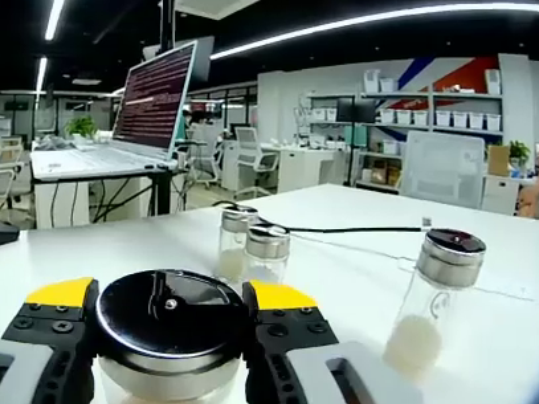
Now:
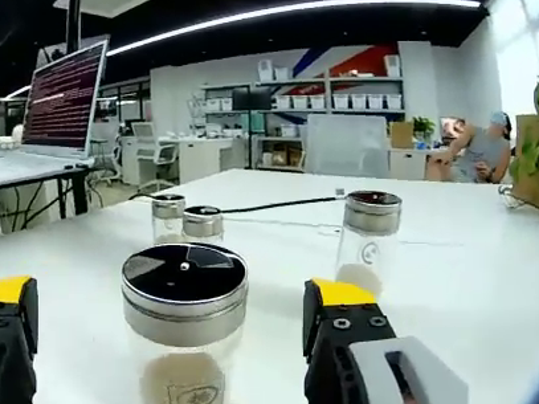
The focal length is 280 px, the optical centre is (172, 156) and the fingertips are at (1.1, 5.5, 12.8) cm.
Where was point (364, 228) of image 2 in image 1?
[437, 279]
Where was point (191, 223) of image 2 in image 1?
[254, 241]
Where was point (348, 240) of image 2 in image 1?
[414, 288]
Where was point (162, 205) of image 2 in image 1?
[231, 218]
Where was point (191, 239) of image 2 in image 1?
[252, 258]
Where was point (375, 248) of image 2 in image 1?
[446, 299]
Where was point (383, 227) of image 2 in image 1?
[457, 280]
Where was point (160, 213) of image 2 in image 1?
[229, 226]
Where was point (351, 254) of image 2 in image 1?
[419, 304]
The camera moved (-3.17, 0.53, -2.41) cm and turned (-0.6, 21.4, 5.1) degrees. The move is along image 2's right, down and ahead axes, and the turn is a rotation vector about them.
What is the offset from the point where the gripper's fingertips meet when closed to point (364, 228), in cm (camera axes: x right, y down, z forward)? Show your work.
Match in image 1: (437, 279)
Lens distortion: too large to triangulate
Depth by eye ~ 17.9 cm
Right of the camera ~ 15.3 cm
Down from the camera ~ 5.8 cm
From the fingertips = (right, down, depth) - fingertips = (15.3, 5.8, 17.9) - (1.1, 5.5, 12.8) = (14.2, 0.3, 5.1) cm
Between the fingers? no
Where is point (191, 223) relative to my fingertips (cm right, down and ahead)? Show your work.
Match in image 1: (254, 241)
Lens distortion: too large to triangulate
Depth by eye ~ 29.3 cm
Right of the camera ~ 2.0 cm
Down from the camera ~ 7.2 cm
From the fingertips = (right, down, depth) - fingertips = (2.0, 7.2, 29.3) - (1.1, 5.5, 12.8) = (0.9, 1.7, 16.5) cm
Between the fingers? no
